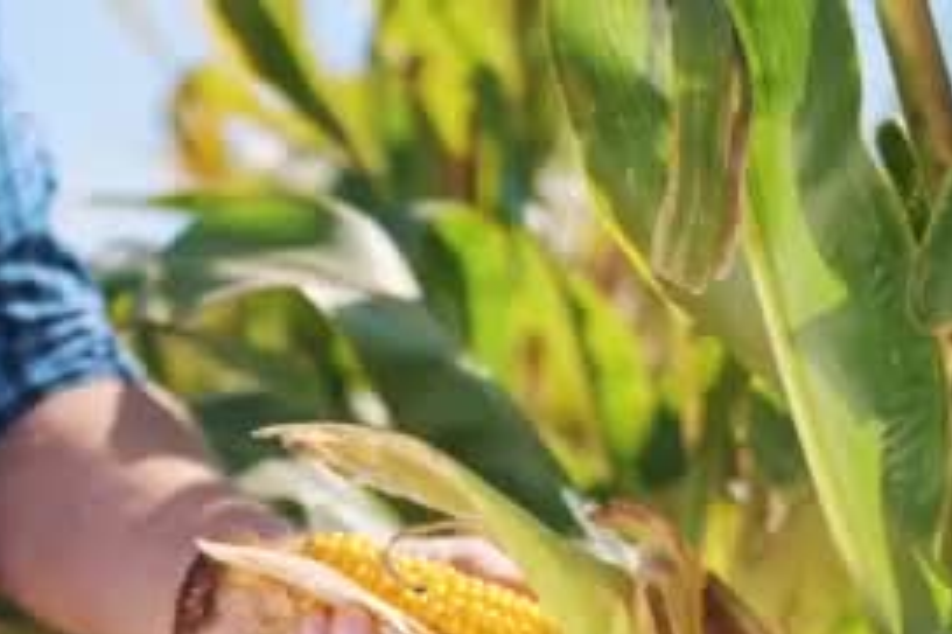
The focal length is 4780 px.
range to the corn cob (metres): 1.67
distance from the corn cob near (474, 625) to the green corn leaf near (365, 324) (metres): 0.38
distance camera to the green corn leaf near (365, 324) (metres): 2.02
the point at (796, 152) observed depth (metres): 1.61
distance camera to the point at (194, 513) (metres): 1.94
estimated depth of the point at (439, 85) (metres): 2.61
